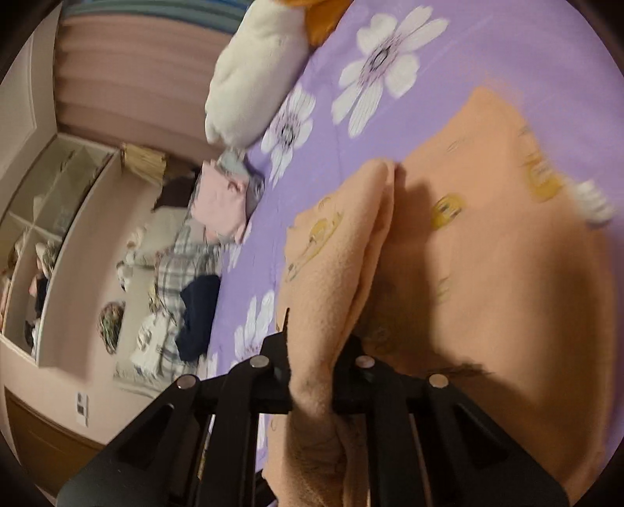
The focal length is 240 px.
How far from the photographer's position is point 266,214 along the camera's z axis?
48.9 centimetres

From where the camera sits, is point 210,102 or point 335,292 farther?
point 210,102

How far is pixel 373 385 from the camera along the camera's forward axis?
6.7 cm

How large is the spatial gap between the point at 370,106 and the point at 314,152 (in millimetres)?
133

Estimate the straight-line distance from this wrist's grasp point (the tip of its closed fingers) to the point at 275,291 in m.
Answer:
0.201

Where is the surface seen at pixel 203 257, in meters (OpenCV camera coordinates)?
(-0.528, 0.009, 1.071)

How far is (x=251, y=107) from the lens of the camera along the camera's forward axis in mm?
475

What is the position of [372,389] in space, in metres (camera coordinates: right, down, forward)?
(0.019, 0.042, 0.066)

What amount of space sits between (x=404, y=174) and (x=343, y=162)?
117mm

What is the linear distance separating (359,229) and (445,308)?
54 mm

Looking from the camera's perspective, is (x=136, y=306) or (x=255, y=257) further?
(x=136, y=306)

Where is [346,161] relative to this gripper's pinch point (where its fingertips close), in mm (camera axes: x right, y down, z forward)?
(36, -142, 121)

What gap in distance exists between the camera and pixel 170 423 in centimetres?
4.5

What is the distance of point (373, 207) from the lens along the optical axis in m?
0.113

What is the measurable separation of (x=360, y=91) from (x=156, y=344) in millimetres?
1129

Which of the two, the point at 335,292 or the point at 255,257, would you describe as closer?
the point at 335,292

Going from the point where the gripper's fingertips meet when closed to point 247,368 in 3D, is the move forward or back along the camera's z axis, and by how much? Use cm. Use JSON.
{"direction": "back", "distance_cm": 5.6}

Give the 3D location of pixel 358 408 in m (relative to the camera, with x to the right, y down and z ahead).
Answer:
(0.014, 0.048, 0.063)

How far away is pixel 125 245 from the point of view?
1.335m

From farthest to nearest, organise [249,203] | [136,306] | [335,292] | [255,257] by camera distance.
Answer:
[136,306], [249,203], [255,257], [335,292]

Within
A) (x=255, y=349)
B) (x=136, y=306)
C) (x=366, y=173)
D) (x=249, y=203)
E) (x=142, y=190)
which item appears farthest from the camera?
(x=142, y=190)

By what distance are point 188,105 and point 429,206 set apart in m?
1.669

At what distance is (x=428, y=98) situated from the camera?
151 millimetres

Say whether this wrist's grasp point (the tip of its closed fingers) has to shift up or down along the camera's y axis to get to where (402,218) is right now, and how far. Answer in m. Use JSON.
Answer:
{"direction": "up", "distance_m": 0.060}

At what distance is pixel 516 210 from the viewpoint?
0.251 ft

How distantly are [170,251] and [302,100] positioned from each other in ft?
3.585

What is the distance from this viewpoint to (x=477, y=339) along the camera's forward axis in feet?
0.257
